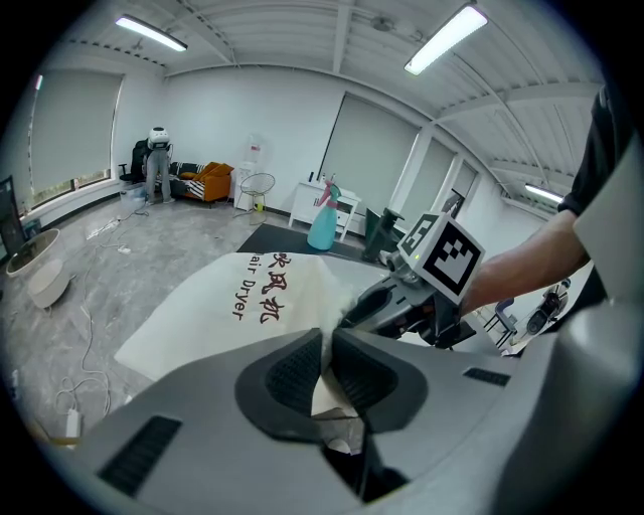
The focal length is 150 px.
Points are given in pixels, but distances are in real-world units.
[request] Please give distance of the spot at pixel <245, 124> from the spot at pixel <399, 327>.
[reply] ~3.34 m.
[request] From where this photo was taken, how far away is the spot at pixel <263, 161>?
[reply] ~2.33 m.
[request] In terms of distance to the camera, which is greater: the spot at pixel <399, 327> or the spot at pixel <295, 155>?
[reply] The spot at pixel <295, 155>.
